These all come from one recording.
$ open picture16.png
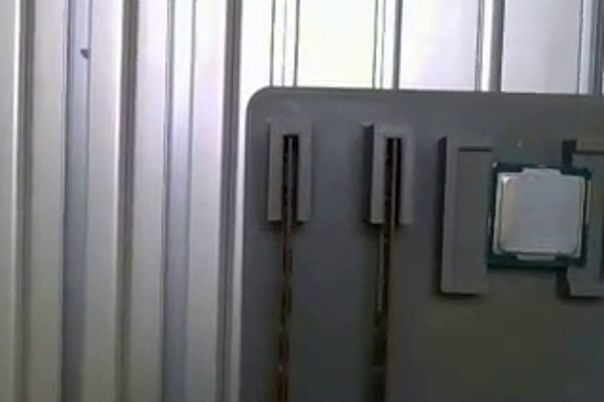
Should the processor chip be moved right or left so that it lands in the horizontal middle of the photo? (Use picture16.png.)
left
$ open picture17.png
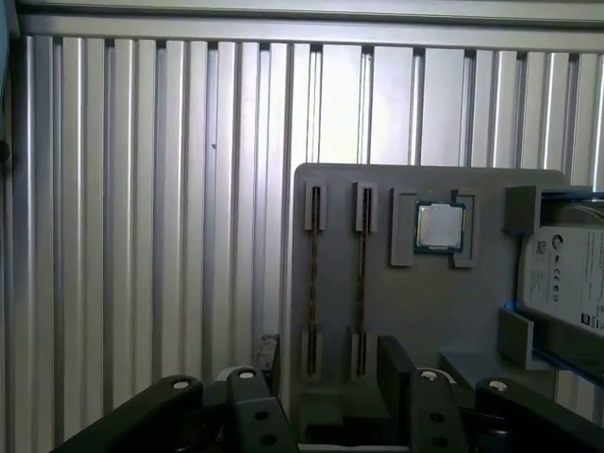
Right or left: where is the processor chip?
right
